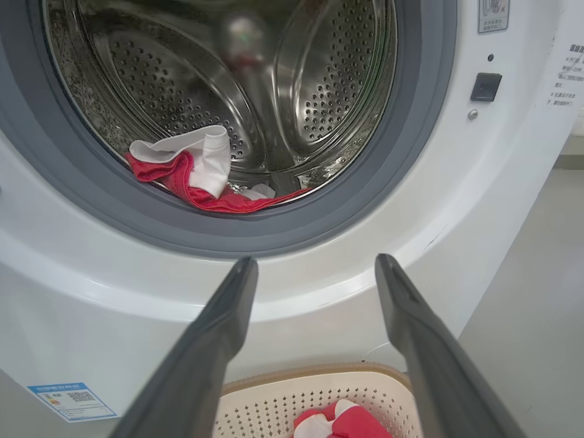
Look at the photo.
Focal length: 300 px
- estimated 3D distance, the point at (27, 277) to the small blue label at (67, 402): 22.5 centimetres
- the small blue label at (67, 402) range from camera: 39.4 centimetres
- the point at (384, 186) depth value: 28.1 centimetres
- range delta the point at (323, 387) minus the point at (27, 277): 11.7 centimetres
